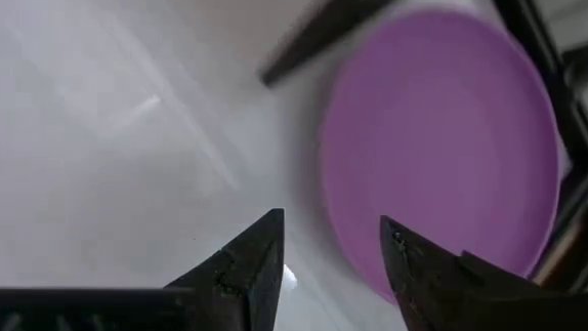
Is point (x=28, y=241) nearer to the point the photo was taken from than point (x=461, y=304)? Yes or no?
no
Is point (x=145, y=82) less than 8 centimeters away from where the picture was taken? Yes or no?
no
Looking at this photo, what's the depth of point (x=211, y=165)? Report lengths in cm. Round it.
18 centimeters
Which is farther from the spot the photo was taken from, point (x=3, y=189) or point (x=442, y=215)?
point (x=442, y=215)
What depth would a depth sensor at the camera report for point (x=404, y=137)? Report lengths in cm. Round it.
22 centimeters
